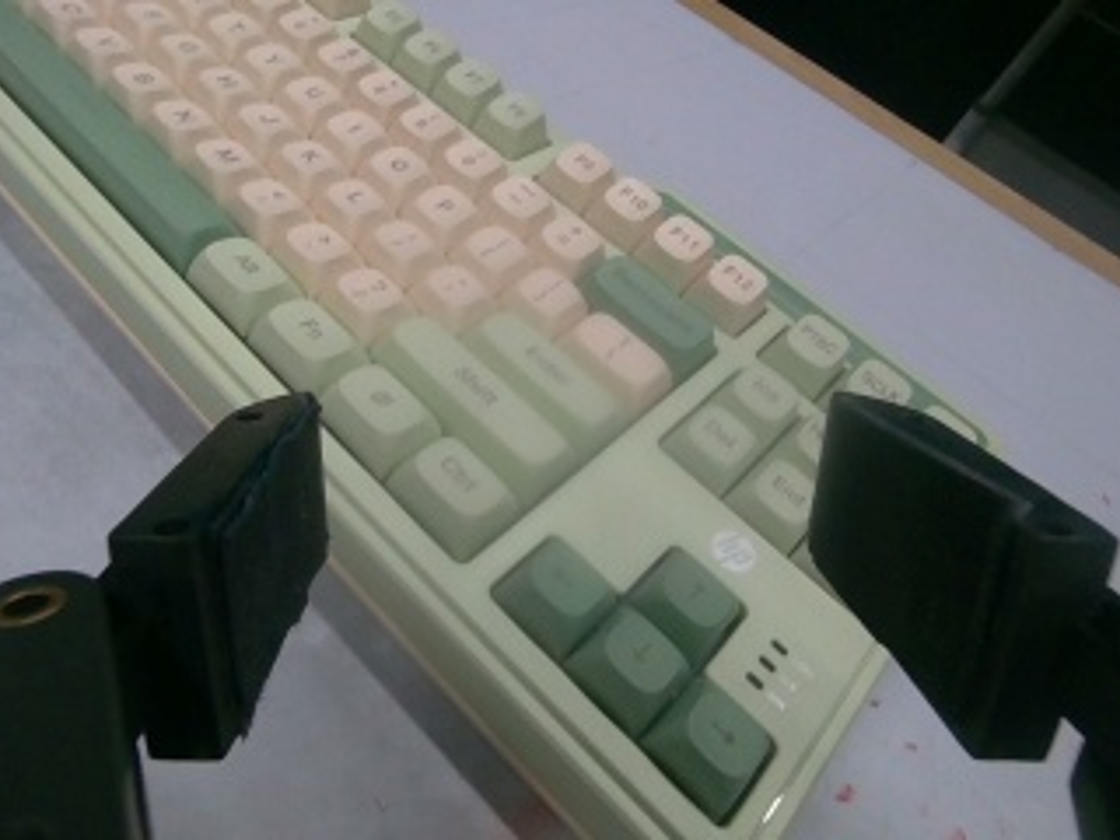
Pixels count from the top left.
### Looking at the Ctrl key at pixel 456,498, how wide is it, in millimeters?
The Ctrl key at pixel 456,498: about 22 mm.

### What is the distance between the camera and the green space bar at pixel 120,159, in millimeters?
Its depth is about 183 mm.

### Identify the one closer to the camera: the Ctrl key at pixel 456,498 or the keyboard at pixel 337,225.
The Ctrl key is nearer the lens.

